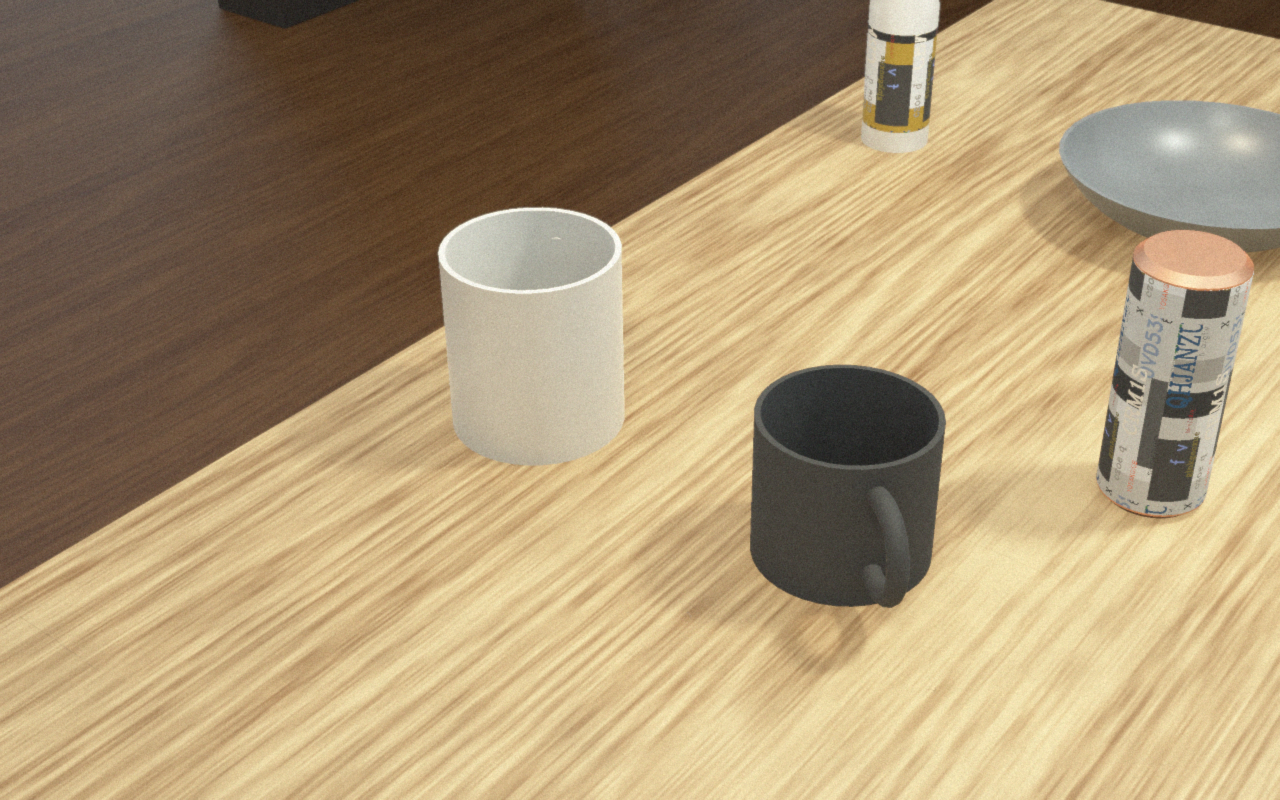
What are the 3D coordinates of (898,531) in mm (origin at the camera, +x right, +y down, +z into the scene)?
(109, 56, 713)

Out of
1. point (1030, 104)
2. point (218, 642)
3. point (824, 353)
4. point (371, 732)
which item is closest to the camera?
point (371, 732)

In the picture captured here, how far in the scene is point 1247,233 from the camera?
0.991 m

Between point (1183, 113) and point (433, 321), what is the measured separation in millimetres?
1628

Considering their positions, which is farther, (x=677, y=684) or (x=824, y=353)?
(x=824, y=353)

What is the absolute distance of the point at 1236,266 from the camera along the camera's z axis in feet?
2.482

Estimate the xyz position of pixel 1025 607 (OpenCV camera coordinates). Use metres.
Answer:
(0.175, 0.094, 0.767)

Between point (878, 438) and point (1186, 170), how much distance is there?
0.442 meters

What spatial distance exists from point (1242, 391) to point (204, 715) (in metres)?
0.567

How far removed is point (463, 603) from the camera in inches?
30.46

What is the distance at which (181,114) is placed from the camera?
130.04 inches

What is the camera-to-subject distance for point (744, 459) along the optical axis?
86.8 cm

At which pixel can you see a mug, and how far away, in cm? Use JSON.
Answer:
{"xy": [845, 507], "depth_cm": 73.9}

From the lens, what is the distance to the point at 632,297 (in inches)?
39.79

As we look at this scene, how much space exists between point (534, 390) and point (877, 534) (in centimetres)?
19.4

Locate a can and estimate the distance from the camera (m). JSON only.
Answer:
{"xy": [1173, 371], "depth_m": 0.773}

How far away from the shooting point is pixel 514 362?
832mm

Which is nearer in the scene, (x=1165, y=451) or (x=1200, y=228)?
(x=1165, y=451)

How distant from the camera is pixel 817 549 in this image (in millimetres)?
755
